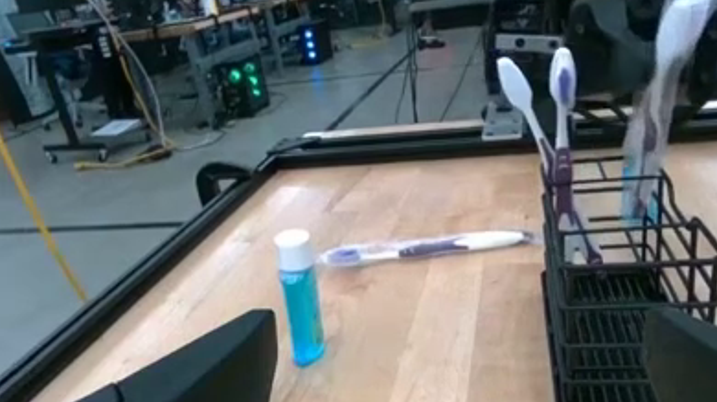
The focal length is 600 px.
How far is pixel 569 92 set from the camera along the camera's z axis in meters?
0.34

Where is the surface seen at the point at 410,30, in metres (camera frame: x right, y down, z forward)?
(0.132, -0.419, 1.475)

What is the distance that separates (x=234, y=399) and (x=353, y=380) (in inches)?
12.21

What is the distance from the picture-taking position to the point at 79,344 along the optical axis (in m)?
0.47

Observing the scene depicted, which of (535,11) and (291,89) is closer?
(535,11)

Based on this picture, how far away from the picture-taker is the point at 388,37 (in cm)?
557.3

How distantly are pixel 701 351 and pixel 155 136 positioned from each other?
4955 mm

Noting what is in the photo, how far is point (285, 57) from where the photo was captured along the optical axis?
5.49m

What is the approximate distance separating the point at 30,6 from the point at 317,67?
7.392 ft

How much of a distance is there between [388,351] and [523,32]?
0.23 meters

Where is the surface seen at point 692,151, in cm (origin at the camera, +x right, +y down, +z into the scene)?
(37.9, -5.6, 64.9)

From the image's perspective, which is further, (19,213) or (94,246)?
(19,213)

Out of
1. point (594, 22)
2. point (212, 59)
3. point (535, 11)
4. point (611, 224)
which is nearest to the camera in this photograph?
point (594, 22)

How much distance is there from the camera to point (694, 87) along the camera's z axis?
0.34 meters

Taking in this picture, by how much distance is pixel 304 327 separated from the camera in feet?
1.32

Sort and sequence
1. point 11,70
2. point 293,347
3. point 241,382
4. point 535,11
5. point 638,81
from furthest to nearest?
point 11,70, point 293,347, point 535,11, point 638,81, point 241,382

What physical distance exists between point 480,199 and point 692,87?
0.967 ft

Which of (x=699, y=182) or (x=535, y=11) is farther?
(x=699, y=182)

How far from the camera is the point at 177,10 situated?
15.550 ft

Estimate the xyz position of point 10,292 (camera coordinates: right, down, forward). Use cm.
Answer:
(-147.0, 39.3, 260.4)

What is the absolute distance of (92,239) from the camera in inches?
118.87

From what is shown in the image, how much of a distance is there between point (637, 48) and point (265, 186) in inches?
21.10

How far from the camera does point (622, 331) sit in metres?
0.35
